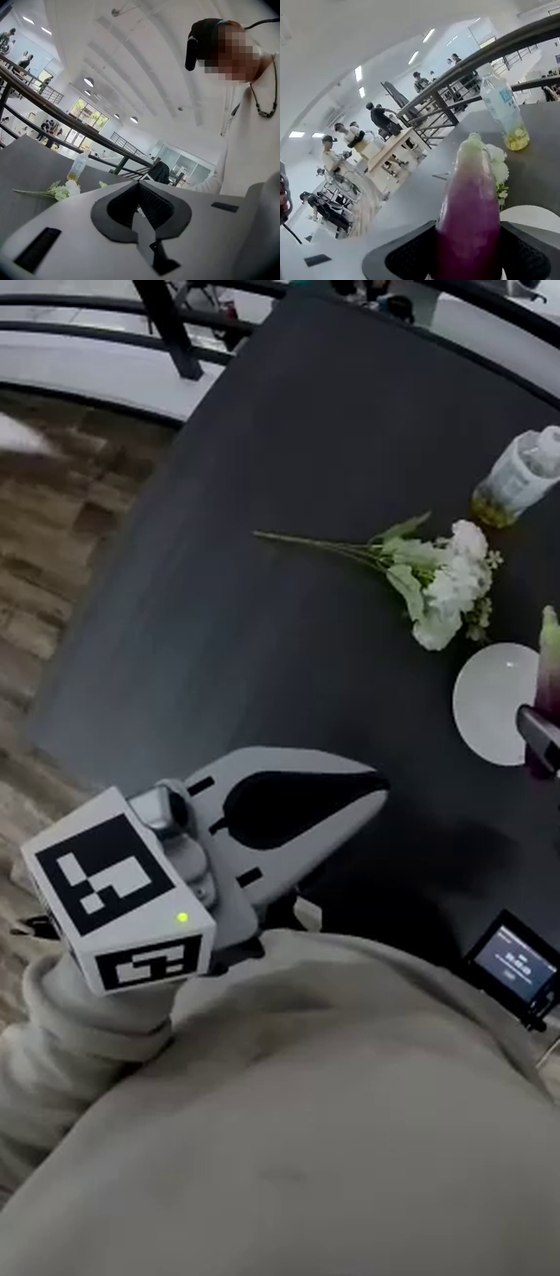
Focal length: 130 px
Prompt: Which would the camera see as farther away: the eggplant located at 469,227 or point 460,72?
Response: point 460,72

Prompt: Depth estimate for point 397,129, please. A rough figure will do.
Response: around 92 inches

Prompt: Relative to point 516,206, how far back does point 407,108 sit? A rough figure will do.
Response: around 66 inches

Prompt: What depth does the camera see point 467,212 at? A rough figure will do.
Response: around 3 inches

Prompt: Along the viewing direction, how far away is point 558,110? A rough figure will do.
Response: around 10 inches

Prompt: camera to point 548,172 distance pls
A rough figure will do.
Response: around 6 inches

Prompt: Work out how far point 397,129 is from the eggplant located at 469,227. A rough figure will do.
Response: around 91 inches

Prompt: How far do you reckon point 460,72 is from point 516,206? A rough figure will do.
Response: around 29 inches

